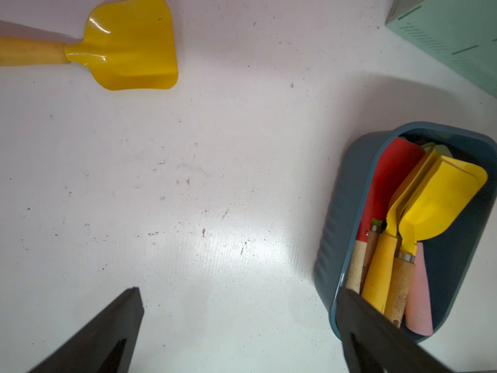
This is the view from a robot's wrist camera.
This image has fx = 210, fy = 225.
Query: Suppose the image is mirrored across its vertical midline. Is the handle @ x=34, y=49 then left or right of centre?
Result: right
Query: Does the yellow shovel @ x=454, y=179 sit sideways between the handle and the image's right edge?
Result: yes
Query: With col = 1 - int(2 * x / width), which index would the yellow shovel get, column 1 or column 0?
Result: column 0
